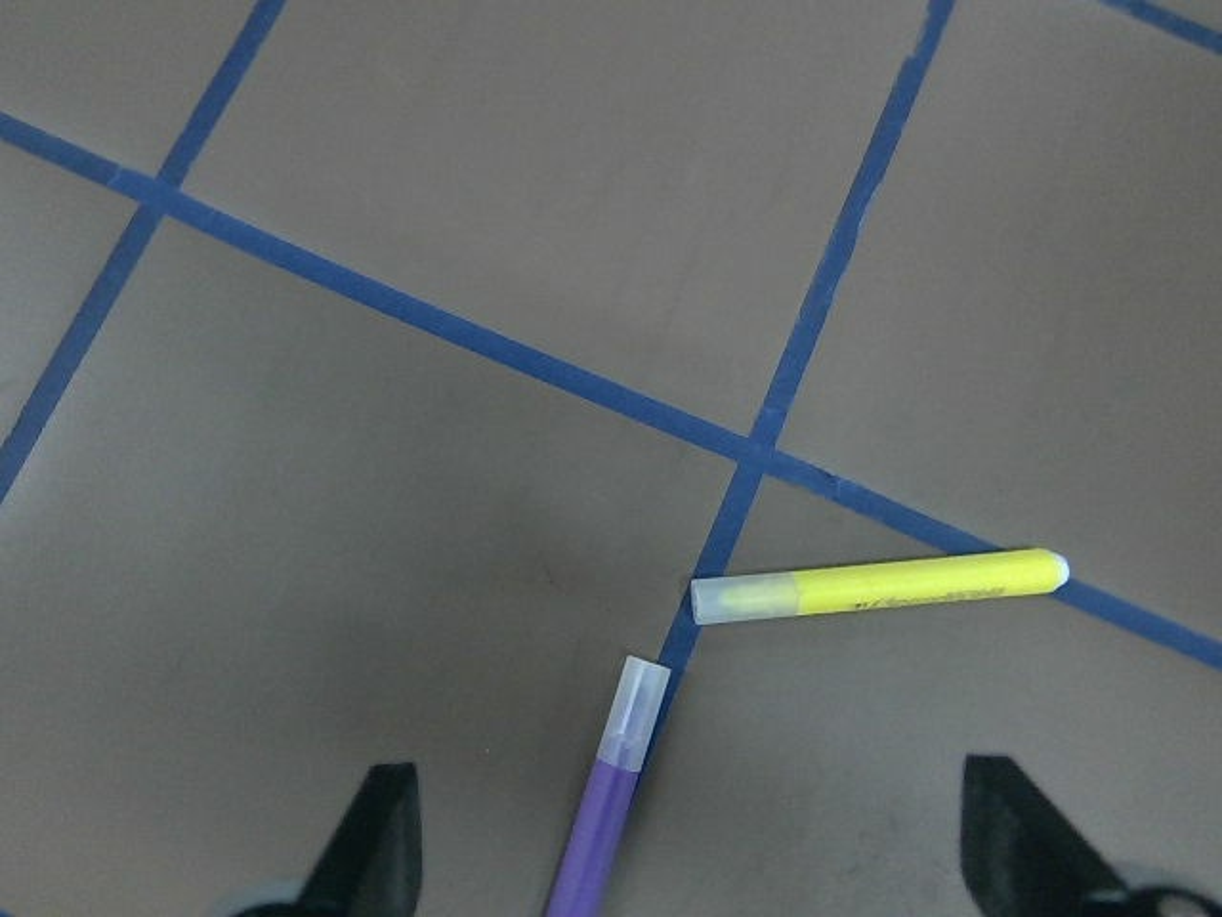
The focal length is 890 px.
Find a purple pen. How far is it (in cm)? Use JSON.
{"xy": [583, 874], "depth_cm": 28.6}
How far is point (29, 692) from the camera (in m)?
0.295
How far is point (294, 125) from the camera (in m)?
0.335
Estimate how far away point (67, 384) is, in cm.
31.3
